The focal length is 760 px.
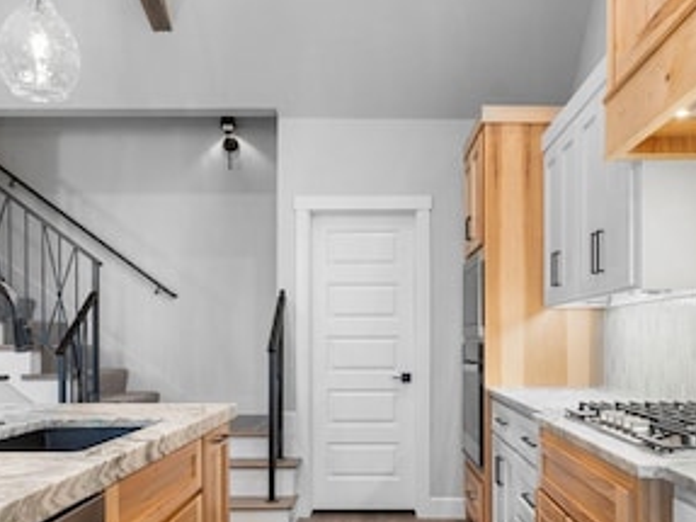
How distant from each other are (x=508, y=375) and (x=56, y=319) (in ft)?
12.9

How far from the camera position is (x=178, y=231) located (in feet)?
20.8

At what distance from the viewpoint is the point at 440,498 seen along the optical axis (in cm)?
503

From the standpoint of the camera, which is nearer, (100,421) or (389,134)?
(100,421)

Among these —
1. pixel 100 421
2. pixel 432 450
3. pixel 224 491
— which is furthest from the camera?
pixel 432 450

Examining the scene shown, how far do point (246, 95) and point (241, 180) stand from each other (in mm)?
1180

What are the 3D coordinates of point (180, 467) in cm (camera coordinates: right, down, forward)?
(-50, 62, 226)

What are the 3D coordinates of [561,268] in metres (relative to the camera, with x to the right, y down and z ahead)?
(1.04, 0.04, 3.67)

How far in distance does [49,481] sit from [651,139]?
82.1 inches

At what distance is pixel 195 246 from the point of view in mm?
6343

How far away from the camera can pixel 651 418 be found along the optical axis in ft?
6.73

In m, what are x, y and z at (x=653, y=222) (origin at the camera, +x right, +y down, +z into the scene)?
(1.05, -0.13, 2.60)

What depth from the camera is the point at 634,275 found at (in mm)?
2651

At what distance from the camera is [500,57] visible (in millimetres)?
5007

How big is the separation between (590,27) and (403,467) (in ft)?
10.1

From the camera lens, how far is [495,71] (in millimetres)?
5076

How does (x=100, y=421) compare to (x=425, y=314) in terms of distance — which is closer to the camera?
(x=100, y=421)

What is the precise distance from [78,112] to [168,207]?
45.0 inches

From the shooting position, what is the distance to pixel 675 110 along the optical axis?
1985 millimetres

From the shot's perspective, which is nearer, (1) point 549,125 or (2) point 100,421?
(2) point 100,421

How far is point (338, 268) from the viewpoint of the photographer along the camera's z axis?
17.4ft

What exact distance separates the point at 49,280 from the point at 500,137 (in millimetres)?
4015

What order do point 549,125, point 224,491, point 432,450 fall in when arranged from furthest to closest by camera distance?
1. point 432,450
2. point 549,125
3. point 224,491
